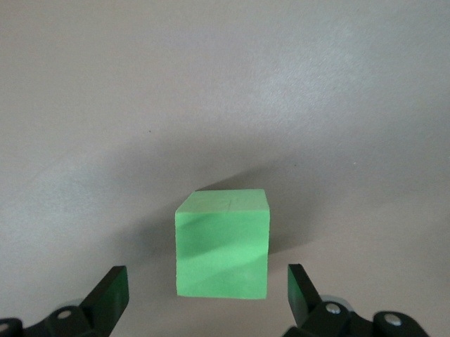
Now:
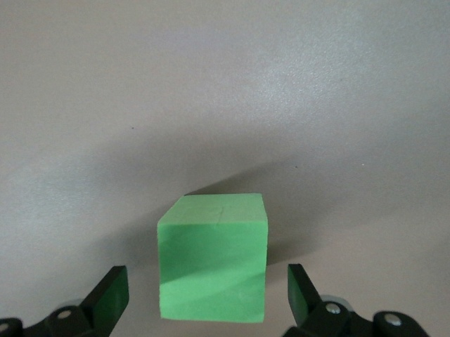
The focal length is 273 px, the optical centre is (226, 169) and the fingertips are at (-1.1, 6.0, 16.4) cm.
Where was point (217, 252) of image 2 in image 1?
[226, 237]
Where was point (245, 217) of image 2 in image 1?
[250, 207]
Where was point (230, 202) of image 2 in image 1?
[237, 196]
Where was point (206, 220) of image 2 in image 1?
[216, 210]
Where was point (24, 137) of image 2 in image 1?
[53, 139]
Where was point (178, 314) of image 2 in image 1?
[192, 291]
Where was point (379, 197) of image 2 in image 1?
[369, 192]
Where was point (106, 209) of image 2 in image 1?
[125, 203]
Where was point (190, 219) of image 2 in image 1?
[203, 209]
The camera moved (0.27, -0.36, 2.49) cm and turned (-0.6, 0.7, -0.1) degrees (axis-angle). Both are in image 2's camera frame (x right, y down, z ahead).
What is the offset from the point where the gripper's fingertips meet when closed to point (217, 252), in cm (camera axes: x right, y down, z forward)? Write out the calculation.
Same point in image 1: (226, 237)
Lens distortion: small
Corrected for the turn = (226, 237) rotated by (0.6, -0.7, 0.1) degrees = (223, 234)
Shift in y = 234 − 252 = -18 px
Pixels from centre = 234 − 169 = 65 px
Depth = (focal length × move down − pixels from centre × move ahead) / shift = (273 × (-0.36) − 65 × 2.49) / (-18) = (-98.28 − 161.85) / (-18) = -260.13 / (-18) = 14.5 cm
Right of the camera = (x − centre x) × depth / focal length = (217 − 226) × 14.5 / 273 = -0.5 cm
Down from the camera = (y − centre y) × depth / focal length = (252 − 169) × 14.5 / 273 = 4.4 cm
Offset = (right, down, depth) − fingertips = (-0.5, 4.4, 14.5) − (-1.1, 6.0, 16.4) = (0.6, -1.6, -1.9) cm
Between the fingers? no
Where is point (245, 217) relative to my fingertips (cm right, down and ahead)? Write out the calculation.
Same point in image 1: (250, 207)
Lens distortion: small
Corrected for the turn = (250, 207) rotated by (0.6, -0.7, 0.1) degrees = (247, 204)
Shift in y = 204 − 217 = -13 px
Pixels from centre = 204 − 169 = 35 px
Depth = (focal length × move down − pixels from centre × move ahead) / shift = (273 × (-0.36) − 35 × 2.49) / (-13) = (-98.28 − 87.15) / (-13) = -185.43 / (-13) = 14.3 cm
Right of the camera = (x − centre x) × depth / focal length = (245 − 226) × 14.3 / 273 = 1.0 cm
Down from the camera = (y − centre y) × depth / focal length = (217 − 169) × 14.3 / 273 = 2.5 cm
Offset = (right, down, depth) − fingertips = (1.0, 2.5, 14.3) − (-1.1, 6.0, 16.4) = (2.1, -3.5, -2.1) cm
Between the fingers? no
